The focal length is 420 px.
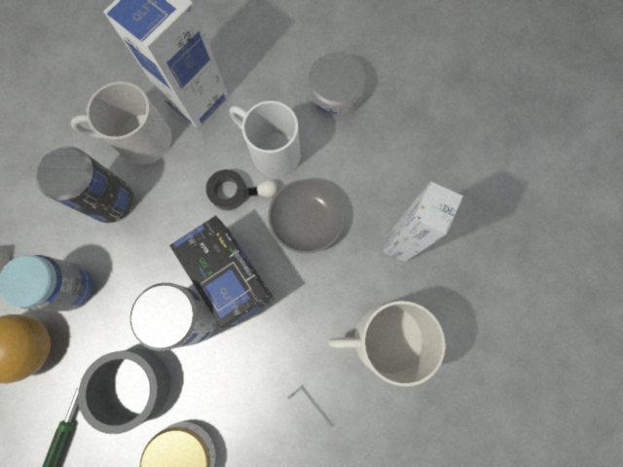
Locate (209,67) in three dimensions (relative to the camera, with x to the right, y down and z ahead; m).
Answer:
(-0.132, -0.216, 0.551)

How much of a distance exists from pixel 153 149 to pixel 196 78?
0.118 m

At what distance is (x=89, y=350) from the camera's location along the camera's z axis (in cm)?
56.3

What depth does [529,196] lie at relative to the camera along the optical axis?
60.2cm

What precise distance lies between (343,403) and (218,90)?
18.13 inches

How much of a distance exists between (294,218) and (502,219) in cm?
29.3

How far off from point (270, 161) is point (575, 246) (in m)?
0.436

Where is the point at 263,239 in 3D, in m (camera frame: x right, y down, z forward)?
(-0.067, 0.009, 0.592)

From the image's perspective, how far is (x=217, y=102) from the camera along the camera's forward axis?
623mm

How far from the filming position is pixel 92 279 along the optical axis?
58.3 cm

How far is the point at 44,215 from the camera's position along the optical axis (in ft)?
1.975

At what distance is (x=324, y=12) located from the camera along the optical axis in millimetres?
666

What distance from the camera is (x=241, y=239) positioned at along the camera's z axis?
1.944 feet

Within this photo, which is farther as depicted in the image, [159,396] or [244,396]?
[244,396]

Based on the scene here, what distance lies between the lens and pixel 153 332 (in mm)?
460

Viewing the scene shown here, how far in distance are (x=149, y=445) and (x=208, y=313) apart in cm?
16.9

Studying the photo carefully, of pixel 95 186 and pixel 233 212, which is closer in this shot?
pixel 95 186

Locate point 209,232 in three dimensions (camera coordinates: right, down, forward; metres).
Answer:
(-0.123, -0.002, 0.514)

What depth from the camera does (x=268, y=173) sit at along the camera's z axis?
600mm

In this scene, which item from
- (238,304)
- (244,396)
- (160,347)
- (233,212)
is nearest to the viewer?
(160,347)

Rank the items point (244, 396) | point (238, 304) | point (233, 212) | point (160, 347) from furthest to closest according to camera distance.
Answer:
point (233, 212) > point (244, 396) > point (238, 304) > point (160, 347)

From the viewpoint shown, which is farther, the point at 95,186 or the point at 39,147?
the point at 39,147

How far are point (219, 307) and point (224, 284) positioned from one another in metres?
0.028
